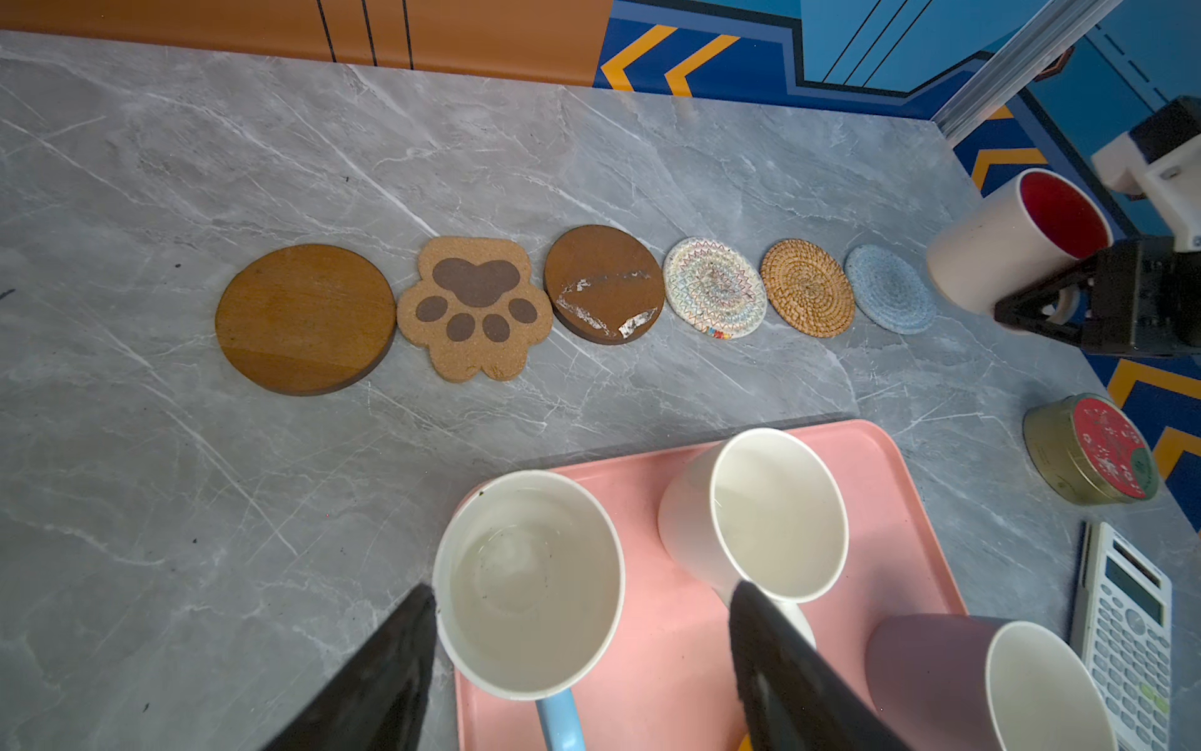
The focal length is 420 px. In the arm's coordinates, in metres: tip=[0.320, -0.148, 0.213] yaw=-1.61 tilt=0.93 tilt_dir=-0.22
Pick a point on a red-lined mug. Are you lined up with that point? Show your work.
Red-lined mug: pixel (987, 248)
Spot straight below the gripper: (505, 594)
Error right in the image: about 0.354 m
Error up in the image: about 0.231 m
Image right, in the arm's axes = (cos(yaw), sin(yaw)) = (cos(-1.61), sin(-1.61)) = (-0.039, -0.999)
Image up, in the arm's axes = (-sin(yaw), cos(yaw)) = (0.999, -0.039)
Move = error right * image right + error up * image up = 0.354 * (-0.039, -0.999) + 0.231 * (0.999, -0.039) = (0.217, -0.363) m
Goal = tip + move = (0.320, -0.148) + (0.217, -0.363) = (0.537, -0.511) m
Distance to move = sqrt(0.217^2 + (-0.363)^2) = 0.423 m
Lined up (within 0.02 m)? 0.423 >= 0.02, so no
